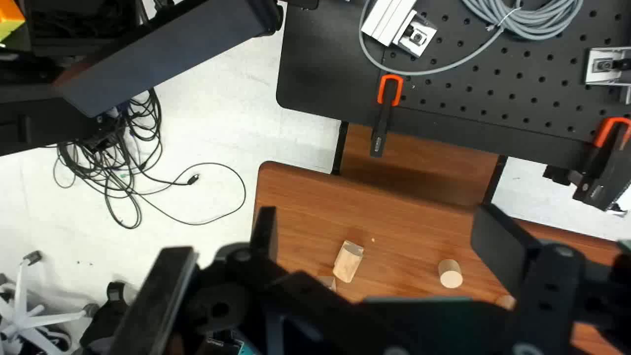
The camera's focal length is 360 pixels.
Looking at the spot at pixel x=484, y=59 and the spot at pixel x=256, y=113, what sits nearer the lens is the spot at pixel x=484, y=59.
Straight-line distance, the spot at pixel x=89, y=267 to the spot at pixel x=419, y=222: 1944 millimeters.
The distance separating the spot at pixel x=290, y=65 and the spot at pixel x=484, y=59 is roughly 250 millimeters.
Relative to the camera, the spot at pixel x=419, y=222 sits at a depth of 522 millimeters.
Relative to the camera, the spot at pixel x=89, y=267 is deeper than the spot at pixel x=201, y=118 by 455 millimeters.
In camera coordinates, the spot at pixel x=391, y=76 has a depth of 471 millimeters.
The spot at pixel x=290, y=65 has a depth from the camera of 505 millimeters.
